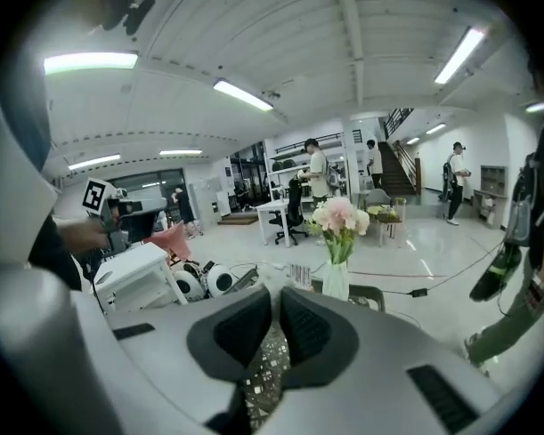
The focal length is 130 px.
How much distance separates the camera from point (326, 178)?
5.811 ft

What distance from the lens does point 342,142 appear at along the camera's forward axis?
7.831ft

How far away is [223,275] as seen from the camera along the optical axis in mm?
1231

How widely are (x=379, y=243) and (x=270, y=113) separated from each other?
330.2cm

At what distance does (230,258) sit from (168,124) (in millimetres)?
3079

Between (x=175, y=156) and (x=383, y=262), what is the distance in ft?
19.88

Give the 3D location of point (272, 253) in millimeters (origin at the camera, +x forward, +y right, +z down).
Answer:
(2183, -1, 593)

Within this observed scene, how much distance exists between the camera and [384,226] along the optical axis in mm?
2198

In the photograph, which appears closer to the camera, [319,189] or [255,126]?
[319,189]

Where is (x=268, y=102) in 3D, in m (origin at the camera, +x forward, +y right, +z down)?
(1.902, -0.075, -1.958)

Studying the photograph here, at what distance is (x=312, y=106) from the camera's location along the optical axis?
2.66 metres

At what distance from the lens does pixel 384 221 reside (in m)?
1.51

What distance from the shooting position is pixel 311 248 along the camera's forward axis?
2.06m

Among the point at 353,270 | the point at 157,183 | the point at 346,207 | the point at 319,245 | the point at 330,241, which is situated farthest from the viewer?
the point at 157,183

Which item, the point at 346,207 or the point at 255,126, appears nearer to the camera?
the point at 346,207

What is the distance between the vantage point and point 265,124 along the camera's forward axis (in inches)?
131.32

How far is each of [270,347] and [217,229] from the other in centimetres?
450.9

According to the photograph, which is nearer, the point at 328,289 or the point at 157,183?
the point at 328,289

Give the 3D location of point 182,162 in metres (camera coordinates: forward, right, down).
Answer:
(4.377, -3.390, -2.096)

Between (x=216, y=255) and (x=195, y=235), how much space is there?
7.515 feet

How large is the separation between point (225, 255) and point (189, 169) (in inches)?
162.75

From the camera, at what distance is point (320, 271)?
4.863 ft

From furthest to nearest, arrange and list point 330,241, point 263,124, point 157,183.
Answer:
point 157,183 > point 263,124 > point 330,241
